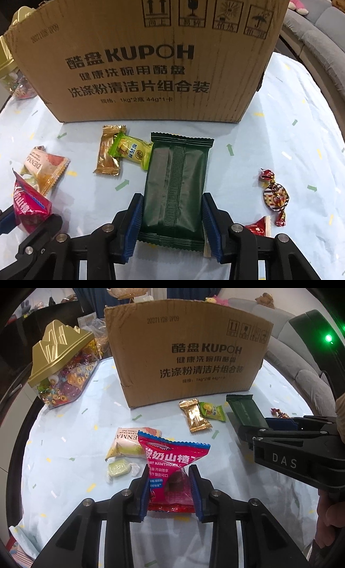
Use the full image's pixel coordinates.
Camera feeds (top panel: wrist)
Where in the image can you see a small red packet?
(258, 226)

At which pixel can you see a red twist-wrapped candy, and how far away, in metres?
(275, 196), 0.120 metres

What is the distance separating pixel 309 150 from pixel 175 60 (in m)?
0.196

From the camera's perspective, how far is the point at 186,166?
0.123 metres

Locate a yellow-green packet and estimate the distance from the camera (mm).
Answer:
(132, 151), 149 mm

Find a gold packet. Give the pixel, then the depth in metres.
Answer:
(109, 154), 0.150 metres

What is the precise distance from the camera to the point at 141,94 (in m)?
0.144

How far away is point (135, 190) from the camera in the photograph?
14.3 centimetres

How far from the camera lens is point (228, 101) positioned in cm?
14.4

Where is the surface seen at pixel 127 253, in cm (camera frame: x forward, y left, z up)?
(6.3, 2.2, -5.5)

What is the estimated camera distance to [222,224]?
78 mm

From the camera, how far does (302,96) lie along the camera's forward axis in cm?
20.7

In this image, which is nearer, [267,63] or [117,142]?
[267,63]

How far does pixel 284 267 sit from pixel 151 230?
3.56 inches

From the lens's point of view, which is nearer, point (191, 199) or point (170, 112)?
point (191, 199)

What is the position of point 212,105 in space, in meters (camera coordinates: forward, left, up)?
(0.152, -0.039, 0.034)

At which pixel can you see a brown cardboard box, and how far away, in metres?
(143, 59), 0.109 metres

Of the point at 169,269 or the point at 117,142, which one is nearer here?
the point at 169,269

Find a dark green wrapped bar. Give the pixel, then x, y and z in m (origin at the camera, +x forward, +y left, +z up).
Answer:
[176, 183], at (0.117, -0.003, -0.032)

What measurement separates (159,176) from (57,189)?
0.123 meters

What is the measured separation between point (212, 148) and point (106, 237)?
129 mm

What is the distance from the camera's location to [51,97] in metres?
0.138

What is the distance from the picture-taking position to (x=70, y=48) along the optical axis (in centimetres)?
9.2
